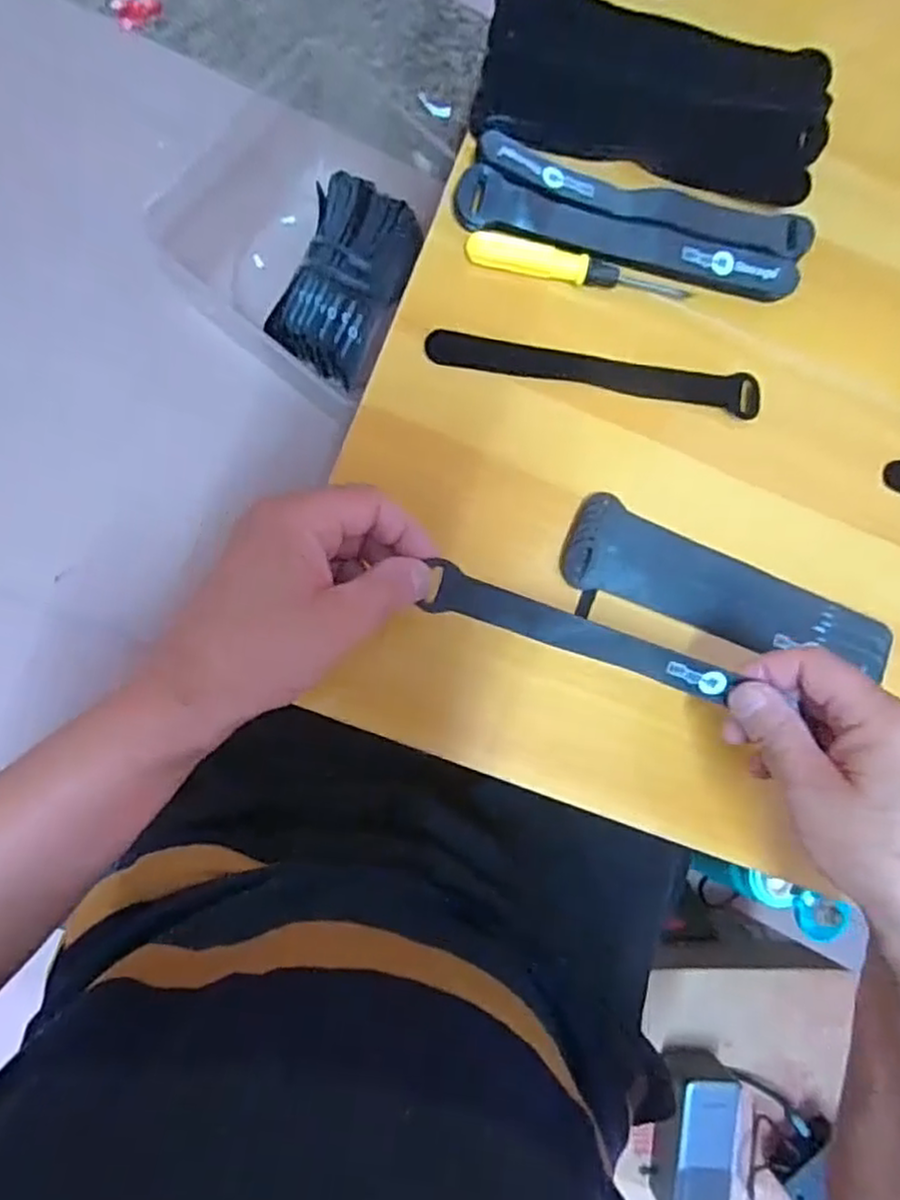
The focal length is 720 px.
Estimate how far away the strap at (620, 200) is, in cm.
40.7
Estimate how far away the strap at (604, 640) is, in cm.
35.5
